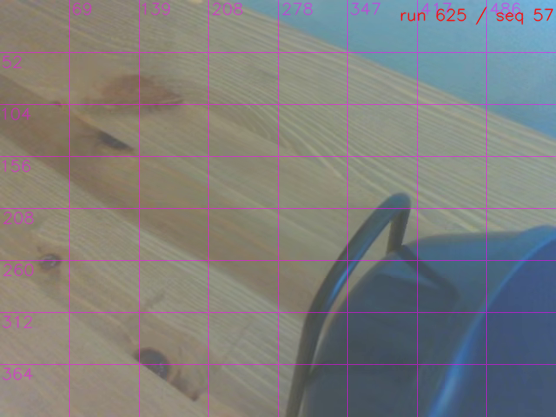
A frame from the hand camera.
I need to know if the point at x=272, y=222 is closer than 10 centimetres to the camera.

no

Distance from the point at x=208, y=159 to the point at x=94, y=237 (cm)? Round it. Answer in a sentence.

The actual distance between the point at x=94, y=237 and the point at x=208, y=159 is close to 8 centimetres.

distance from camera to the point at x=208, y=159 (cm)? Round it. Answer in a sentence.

Looking through the camera, the point at x=208, y=159 is about 30 centimetres away.

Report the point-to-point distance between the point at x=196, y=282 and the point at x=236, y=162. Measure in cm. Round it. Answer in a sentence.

Between the point at x=196, y=282 and the point at x=236, y=162, the distance is 7 centimetres.

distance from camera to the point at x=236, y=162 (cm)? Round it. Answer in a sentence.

Relative to the camera, the point at x=236, y=162 sits at a depth of 30 centimetres.

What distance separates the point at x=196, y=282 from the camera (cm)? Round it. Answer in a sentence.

The picture puts the point at x=196, y=282 at a depth of 27 centimetres.

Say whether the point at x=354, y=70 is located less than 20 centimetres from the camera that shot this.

no

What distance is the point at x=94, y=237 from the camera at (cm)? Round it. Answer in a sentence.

Seen from the camera, the point at x=94, y=237 lies at a depth of 28 centimetres.

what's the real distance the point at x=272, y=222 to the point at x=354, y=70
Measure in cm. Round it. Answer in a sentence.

The vector from the point at x=272, y=222 to the point at x=354, y=70 has a length of 12 centimetres.

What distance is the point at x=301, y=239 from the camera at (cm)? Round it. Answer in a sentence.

The distance from the camera to the point at x=301, y=239 comes out to 28 centimetres.

